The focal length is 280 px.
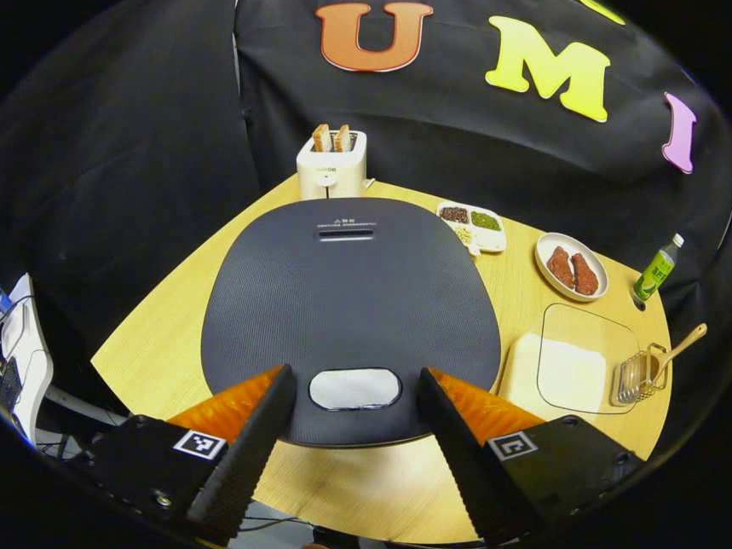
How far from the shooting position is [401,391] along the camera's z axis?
0.145 m

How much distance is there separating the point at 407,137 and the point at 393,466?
759 mm

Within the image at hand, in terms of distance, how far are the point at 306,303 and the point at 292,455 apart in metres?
0.215

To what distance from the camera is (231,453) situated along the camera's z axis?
65 millimetres

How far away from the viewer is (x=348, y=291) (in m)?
0.185

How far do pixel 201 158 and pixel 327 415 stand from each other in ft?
2.774

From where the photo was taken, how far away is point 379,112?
0.601 meters

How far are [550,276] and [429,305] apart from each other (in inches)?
14.14

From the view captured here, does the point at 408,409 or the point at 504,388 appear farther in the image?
the point at 504,388

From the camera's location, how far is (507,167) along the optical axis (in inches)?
23.03

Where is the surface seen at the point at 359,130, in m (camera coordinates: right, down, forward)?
(-0.019, -0.450, 0.652)

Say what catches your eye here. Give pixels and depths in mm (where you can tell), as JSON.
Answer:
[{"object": "wooden spoon", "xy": [664, 359]}, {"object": "white toaster", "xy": [331, 164], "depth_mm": 392}, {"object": "green bottle", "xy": [657, 268]}, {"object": "wooden table", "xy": [163, 357], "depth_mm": 295}, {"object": "dark grey rice cooker", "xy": [350, 297], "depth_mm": 182}, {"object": "wire chopstick holder", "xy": [636, 377]}]

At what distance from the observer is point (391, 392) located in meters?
0.144

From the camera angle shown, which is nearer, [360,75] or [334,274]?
[334,274]

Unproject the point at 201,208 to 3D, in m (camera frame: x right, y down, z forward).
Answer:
(-0.531, -0.238, 0.740)

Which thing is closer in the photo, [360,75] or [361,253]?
[361,253]

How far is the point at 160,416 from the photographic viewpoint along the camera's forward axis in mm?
231

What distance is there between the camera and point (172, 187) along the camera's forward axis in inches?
24.17
